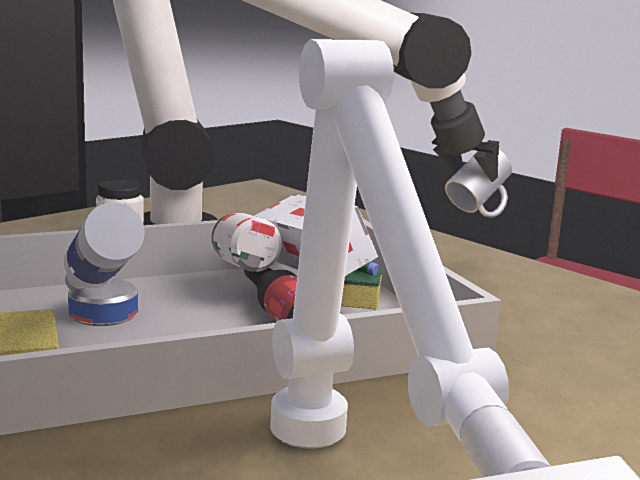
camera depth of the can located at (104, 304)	110cm
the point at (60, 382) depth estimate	87cm
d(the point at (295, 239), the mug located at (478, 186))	45cm
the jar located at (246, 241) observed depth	116cm
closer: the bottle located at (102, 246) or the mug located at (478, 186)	The bottle
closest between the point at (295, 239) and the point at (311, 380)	The point at (311, 380)
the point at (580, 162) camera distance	263cm
